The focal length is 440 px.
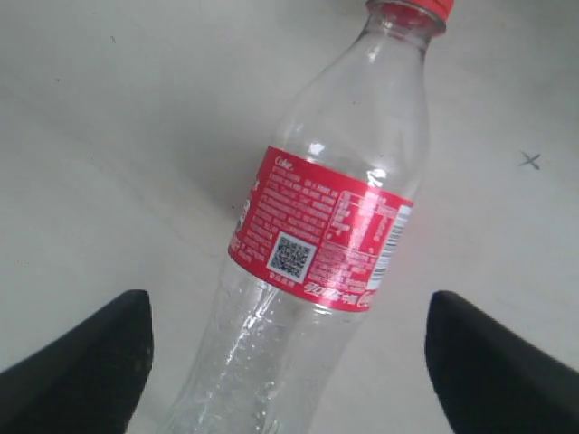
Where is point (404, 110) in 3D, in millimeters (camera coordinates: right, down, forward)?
(47, -36, 180)

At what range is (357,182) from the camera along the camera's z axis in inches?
6.05

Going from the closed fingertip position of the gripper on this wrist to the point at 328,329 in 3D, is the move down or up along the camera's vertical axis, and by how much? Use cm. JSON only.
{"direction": "down", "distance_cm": 3.0}

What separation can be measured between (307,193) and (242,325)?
0.206ft

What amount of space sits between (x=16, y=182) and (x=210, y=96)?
120 mm

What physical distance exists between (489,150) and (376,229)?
0.08 metres

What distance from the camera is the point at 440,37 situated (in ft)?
0.68

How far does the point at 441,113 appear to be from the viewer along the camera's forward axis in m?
0.21

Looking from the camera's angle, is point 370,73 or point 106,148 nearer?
point 370,73

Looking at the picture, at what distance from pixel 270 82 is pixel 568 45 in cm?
13.5

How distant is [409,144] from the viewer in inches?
8.34

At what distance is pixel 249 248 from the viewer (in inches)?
6.44

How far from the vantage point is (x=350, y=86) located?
17.1cm

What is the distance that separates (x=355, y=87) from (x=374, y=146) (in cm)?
2.6

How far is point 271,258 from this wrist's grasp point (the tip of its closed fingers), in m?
0.04

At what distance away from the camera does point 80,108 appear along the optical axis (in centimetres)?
24.1

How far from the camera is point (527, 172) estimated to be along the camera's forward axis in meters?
0.20

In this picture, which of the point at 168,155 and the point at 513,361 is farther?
the point at 168,155

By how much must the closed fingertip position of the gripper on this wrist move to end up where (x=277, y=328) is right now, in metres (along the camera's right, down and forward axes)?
(-0.005, 0.014, 0.045)

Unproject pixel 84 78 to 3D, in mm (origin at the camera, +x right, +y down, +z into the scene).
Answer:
(-109, -65, 241)

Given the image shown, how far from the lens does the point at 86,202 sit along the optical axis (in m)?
0.24

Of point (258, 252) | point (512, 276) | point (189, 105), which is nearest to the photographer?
point (258, 252)

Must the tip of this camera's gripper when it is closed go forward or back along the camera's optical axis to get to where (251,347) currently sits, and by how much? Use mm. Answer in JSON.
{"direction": "forward", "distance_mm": 61}

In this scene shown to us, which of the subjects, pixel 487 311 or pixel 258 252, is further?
pixel 487 311

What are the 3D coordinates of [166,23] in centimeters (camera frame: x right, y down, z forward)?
(-6.3, -9.1, 23.3)

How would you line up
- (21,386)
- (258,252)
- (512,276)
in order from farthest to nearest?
(512,276) → (258,252) → (21,386)

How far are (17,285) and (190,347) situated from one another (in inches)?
4.12
